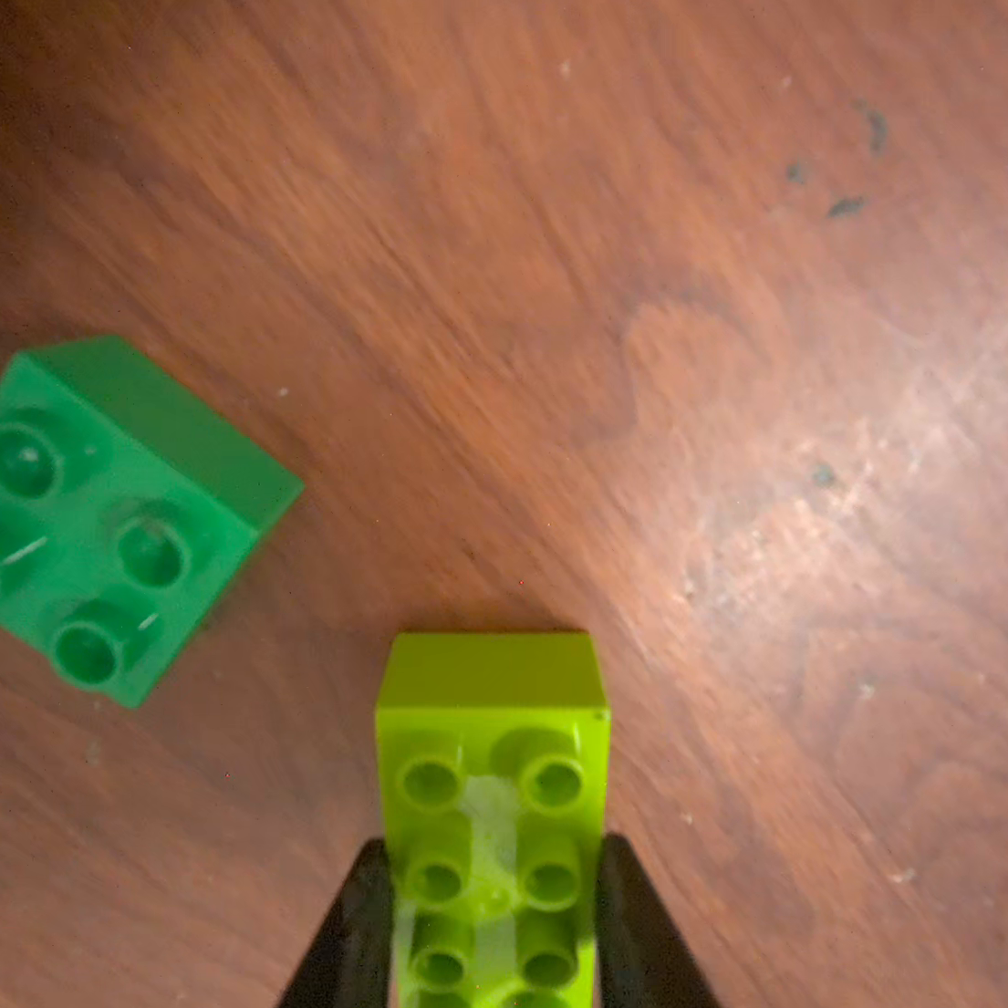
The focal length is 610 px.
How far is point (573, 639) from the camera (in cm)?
9.8
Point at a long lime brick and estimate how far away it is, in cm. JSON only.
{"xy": [488, 698], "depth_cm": 8.4}
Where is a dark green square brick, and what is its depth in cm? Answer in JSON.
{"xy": [101, 520], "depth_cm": 7.7}
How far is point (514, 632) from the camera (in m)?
0.102
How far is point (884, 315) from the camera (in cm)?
8.6
